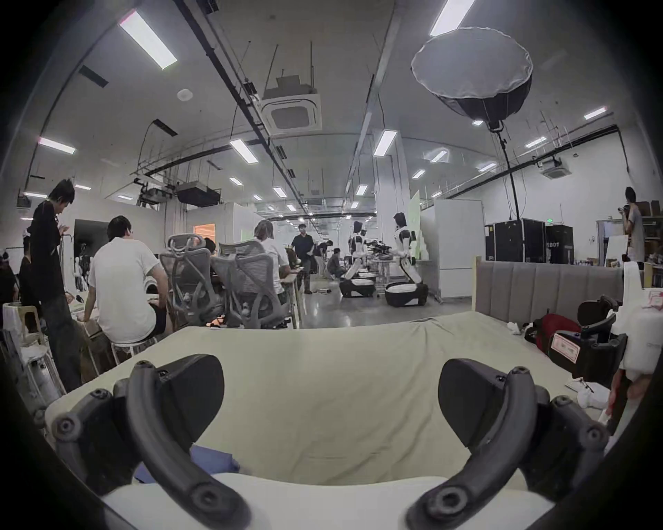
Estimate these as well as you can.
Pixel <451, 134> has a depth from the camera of 4962 millimeters.
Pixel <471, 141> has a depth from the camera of 5004 millimeters.
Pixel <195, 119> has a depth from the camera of 3556 millimeters.
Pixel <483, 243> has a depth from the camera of 2832 millimeters.
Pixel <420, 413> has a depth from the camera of 395 millimeters.
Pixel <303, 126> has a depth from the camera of 2961 millimeters.
